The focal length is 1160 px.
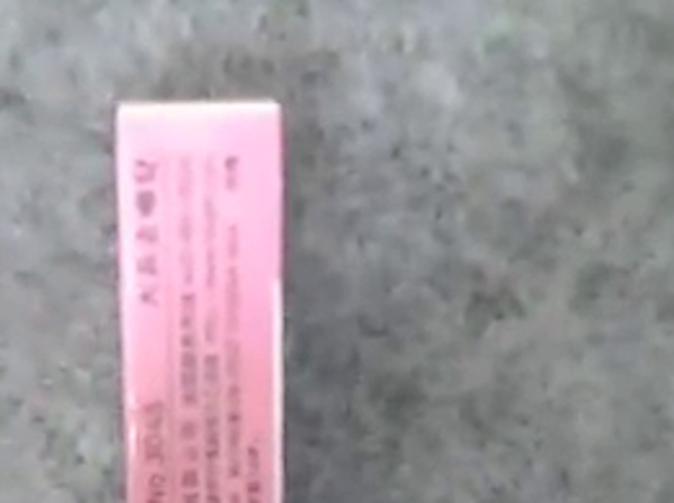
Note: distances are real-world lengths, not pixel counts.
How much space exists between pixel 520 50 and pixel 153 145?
0.04 m

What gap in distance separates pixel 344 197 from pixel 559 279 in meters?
0.03

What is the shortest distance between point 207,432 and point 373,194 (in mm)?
32

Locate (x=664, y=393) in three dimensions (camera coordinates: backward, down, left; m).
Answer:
(-0.130, 0.016, -0.036)

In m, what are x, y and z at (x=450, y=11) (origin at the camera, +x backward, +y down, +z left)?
(-0.126, -0.025, -0.012)

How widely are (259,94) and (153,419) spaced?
0.120 feet

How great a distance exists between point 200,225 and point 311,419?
0.03m

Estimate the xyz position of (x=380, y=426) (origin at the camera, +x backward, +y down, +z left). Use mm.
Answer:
(-128, 19, -5)

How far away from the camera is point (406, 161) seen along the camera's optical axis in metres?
0.13

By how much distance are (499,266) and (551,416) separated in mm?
18

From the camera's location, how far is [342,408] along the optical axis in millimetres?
128

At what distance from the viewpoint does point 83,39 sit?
0.406 ft

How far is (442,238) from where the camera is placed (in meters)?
0.13

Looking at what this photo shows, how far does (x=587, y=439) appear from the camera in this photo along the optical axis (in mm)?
130

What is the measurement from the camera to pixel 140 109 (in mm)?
111

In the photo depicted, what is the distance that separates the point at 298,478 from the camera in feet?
0.42

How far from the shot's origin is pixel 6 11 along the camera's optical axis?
12.3 centimetres

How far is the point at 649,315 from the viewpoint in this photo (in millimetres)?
129
